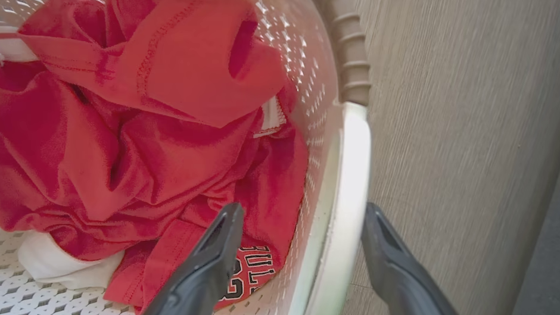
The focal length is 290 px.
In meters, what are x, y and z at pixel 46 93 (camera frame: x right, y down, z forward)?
(-0.137, -0.038, 0.178)

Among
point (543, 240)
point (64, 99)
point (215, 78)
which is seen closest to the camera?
point (215, 78)

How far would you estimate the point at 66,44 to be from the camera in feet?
0.525

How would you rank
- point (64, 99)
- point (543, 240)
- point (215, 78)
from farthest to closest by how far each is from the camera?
point (543, 240), point (64, 99), point (215, 78)

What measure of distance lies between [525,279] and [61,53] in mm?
360

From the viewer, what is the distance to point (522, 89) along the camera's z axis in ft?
0.738

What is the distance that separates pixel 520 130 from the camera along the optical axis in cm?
22.7

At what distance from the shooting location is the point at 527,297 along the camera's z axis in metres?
0.216

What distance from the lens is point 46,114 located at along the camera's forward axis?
180mm

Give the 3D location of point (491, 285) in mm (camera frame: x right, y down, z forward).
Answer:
(181, 110, 237)

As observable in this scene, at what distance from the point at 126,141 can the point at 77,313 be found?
12.5cm

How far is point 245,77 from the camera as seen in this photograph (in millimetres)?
142

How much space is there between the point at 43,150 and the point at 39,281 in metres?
0.097

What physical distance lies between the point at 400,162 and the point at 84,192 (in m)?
0.226

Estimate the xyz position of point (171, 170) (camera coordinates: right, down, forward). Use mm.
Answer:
(-63, 8, 174)

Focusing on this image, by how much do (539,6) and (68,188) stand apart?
1.193 ft

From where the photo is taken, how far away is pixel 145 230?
0.193 metres

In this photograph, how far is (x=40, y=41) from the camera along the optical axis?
163mm

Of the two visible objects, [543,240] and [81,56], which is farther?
[543,240]

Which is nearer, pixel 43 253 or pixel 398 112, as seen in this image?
pixel 43 253

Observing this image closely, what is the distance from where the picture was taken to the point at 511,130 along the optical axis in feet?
0.749

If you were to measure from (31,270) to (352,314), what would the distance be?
25.1 centimetres

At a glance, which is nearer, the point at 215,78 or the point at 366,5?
the point at 215,78
